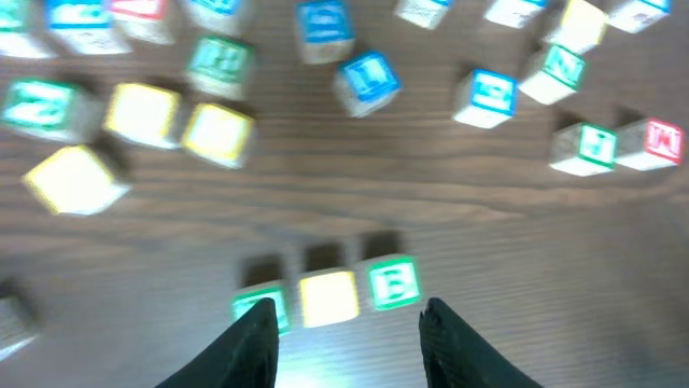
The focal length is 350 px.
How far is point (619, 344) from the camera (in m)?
0.281
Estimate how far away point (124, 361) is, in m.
0.225
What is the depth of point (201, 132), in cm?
21.8
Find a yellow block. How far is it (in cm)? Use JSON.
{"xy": [328, 289], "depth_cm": 21.9}
